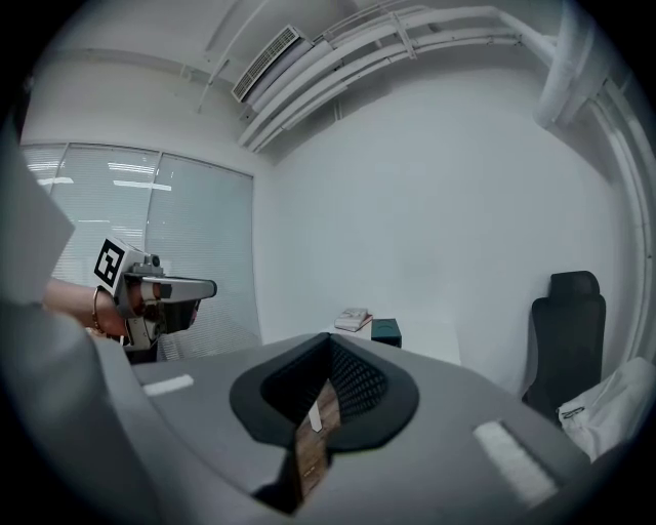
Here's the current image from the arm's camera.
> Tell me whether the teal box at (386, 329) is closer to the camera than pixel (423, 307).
yes
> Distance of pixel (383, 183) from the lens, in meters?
1.054 m
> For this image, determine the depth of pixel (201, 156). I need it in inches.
47.6 in
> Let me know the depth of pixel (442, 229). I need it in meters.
0.829 m
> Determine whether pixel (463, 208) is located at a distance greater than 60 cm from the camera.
yes
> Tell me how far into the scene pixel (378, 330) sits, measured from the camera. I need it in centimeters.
76.8 cm
